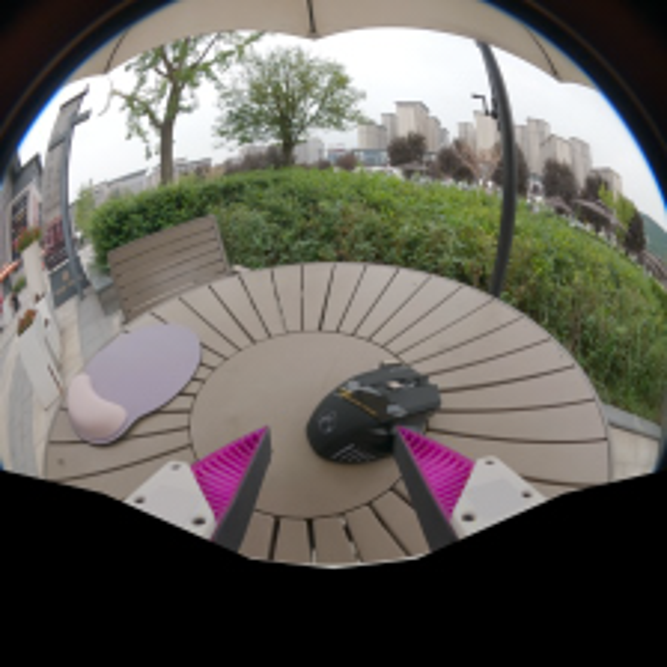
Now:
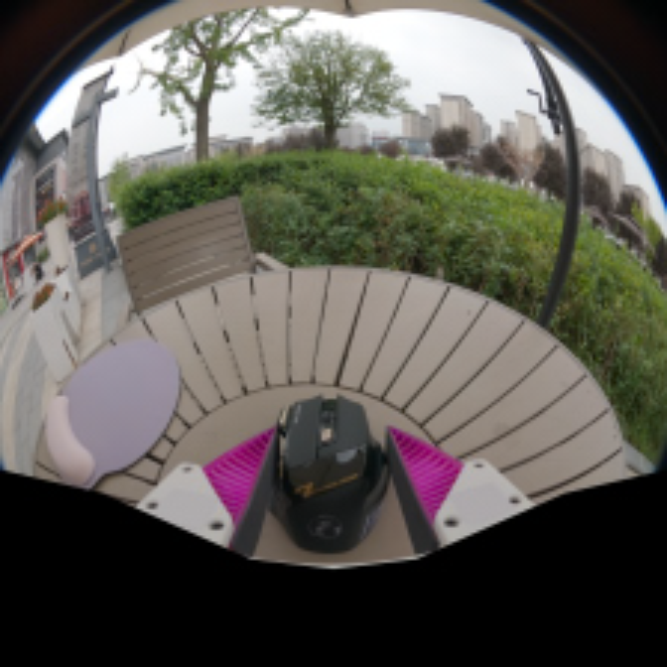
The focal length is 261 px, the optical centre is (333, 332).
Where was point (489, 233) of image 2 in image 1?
[442, 232]
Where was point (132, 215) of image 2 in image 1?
[104, 241]
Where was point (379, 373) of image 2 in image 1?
[349, 323]
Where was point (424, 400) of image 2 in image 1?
[383, 334]
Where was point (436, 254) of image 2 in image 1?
[393, 257]
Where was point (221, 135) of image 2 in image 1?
[180, 158]
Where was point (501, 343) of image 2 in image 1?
[441, 301]
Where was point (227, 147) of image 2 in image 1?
[186, 170]
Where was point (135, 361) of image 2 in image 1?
[154, 339]
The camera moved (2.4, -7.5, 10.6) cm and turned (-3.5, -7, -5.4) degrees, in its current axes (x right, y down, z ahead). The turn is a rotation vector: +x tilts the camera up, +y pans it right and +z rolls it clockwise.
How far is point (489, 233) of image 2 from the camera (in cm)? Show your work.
In image 1: (442, 232)
Lens distortion: too large to triangulate
Depth ≈ 117.3 cm
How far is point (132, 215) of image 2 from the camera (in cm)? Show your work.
In image 1: (104, 241)
Lens distortion: too large to triangulate
Depth ≈ 207.2 cm
